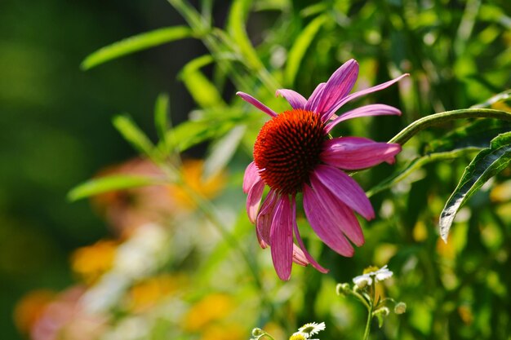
- Which is the closer of the two, the drooping petal near (360, 94) or the green leaf near (135, 45)?
- The drooping petal
- I'd like the distance from the camera to the orange spiky center cone.
- ~41 centimeters
- Determine whether the pink coneflower is positioned farther from the camera than the spot at (449, 167).
- Nope
- depth of the spot at (491, 257) relative to the spot at (299, 123), how much more
- ~14 centimeters
